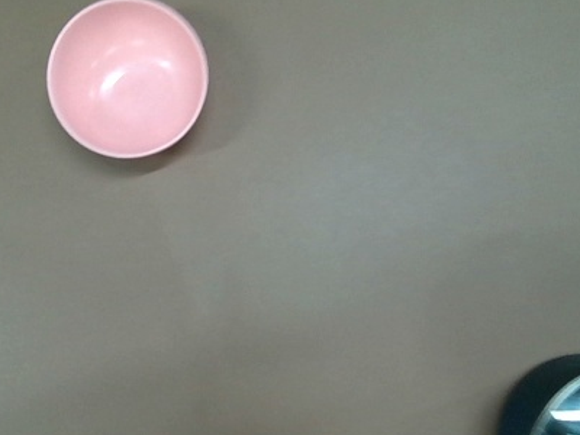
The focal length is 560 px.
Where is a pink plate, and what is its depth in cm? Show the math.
Position in the image: (128, 61)
Edge pixels: (48, 76), (208, 76)
Size in pixels = 208 - 48 = 160 px
Real size: about 13.5 cm
Depth = focal length * real size / size in pixels = 560 * 13.5 / 160 = 47.2 cm
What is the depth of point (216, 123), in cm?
51.8
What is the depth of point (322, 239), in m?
0.522
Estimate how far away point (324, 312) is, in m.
0.526
